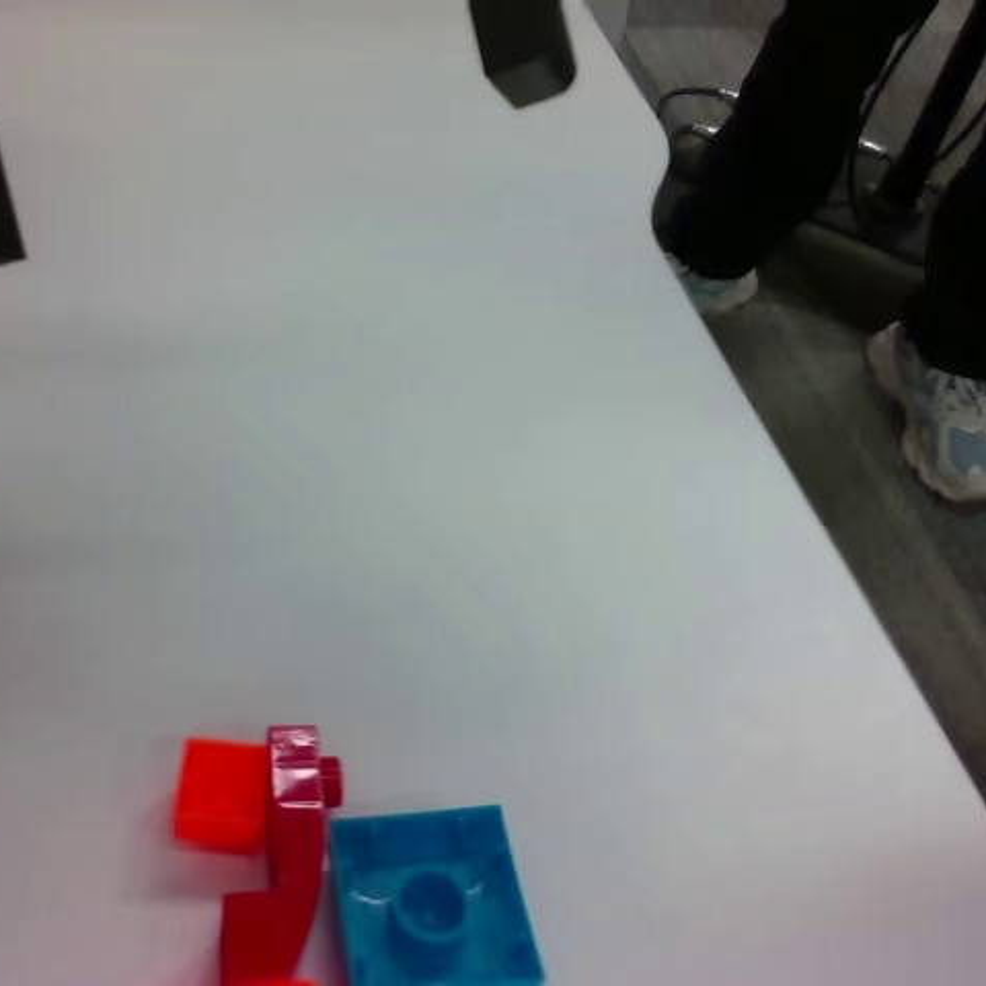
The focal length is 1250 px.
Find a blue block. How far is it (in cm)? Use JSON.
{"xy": [430, 902], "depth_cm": 21.5}
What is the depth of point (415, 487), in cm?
28.8
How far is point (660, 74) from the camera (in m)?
1.802
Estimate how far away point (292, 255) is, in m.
0.339
